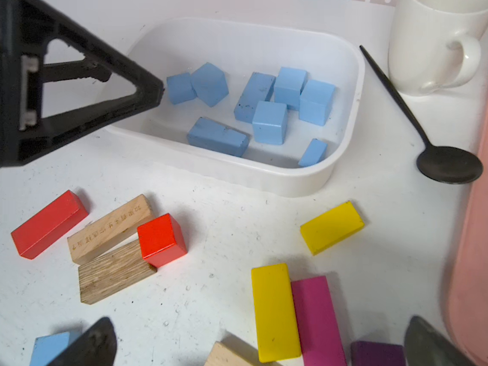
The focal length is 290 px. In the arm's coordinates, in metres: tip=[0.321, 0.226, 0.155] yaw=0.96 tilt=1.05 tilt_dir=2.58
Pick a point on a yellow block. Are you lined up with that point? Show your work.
Yellow block: at (278, 338)
Where the gripper would land, going straight down: (275, 353)
Error right in the image ≈ 0.002 m
Error up in the image ≈ 0.009 m
Image right, in the arm's axes = (cos(yaw), sin(yaw)) = (cos(0.96), sin(0.96)) = (0.574, 0.819)
Image up, in the arm's axes = (-sin(yaw), cos(yaw)) = (-0.819, 0.574)
Move = error right × image right + error up × image up = 0.002 × (0.574, 0.819) + 0.009 × (-0.819, 0.574) = (-0.006, 0.007) m
Target = tip + move = (0.321, 0.226) + (-0.006, 0.007) = (0.315, 0.233) m
Distance to move = √((-0.006)² + 0.007²) = 0.009 m
Lined up (within 0.02 m)? 0.009 < 0.02, so yes
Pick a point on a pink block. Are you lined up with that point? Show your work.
Pink block: at (324, 356)
Where the gripper would land, going straight down: (275, 353)
Error right in the image ≈ 0.034 m
Error up in the image ≈ -0.001 m
Image right, in the arm's axes = (cos(yaw), sin(yaw)) = (cos(0.96), sin(0.96)) = (0.574, 0.819)
Image up, in the arm's axes = (-sin(yaw), cos(yaw)) = (-0.819, 0.574)
Move = error right × image right + error up × image up = 0.034 × (0.574, 0.819) + (-0.001) × (-0.819, 0.574) = (0.020, 0.027) m
Target = tip + move = (0.321, 0.226) + (0.020, 0.027) = (0.341, 0.253) m
Distance to move = √(0.020² + 0.027²) = 0.034 m
Lined up (within 0.02 m)? 0.034 ≥ 0.02, so no
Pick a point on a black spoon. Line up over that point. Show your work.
Black spoon: at (449, 165)
Where the gripper would land, going straight down: (275, 353)
Error right in the image ≈ 0.157 m
Error up in the image ≈ 0.135 m
Image right, in the arm's axes = (cos(yaw), sin(yaw)) = (cos(0.96), sin(0.96)) = (0.574, 0.819)
Image up, in the arm's axes = (-sin(yaw), cos(yaw)) = (-0.819, 0.574)
Move = error right × image right + error up × image up = 0.157 × (0.574, 0.819) + 0.135 × (-0.819, 0.574) = (-0.020, 0.206) m
Target = tip + move = (0.321, 0.226) + (-0.020, 0.206) = (0.301, 0.432) m
Distance to move = √((-0.020)² + 0.206²) = 0.207 m
Lined up already (within 0.02 m)? 0.207 ≥ 0.02, so no
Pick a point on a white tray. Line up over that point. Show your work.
White tray: at (184, 43)
Where the gripper would land, going straight down: (275, 353)
Error right in the image ≈ -0.107 m
Error up in the image ≈ 0.302 m
Image right, in the arm's axes = (cos(yaw), sin(yaw)) = (cos(0.96), sin(0.96)) = (0.574, 0.819)
Image up, in the arm's axes = (-sin(yaw), cos(yaw)) = (-0.819, 0.574)
Move = error right × image right + error up × image up = -0.107 × (0.574, 0.819) + 0.302 × (-0.819, 0.574) = (-0.309, 0.086) m
Target = tip + move = (0.321, 0.226) + (-0.309, 0.086) = (0.012, 0.312) m
Distance to move = √((-0.309)² + 0.086²) = 0.321 m
Lined up already (within 0.02 m)? 0.321 ≥ 0.02, so no
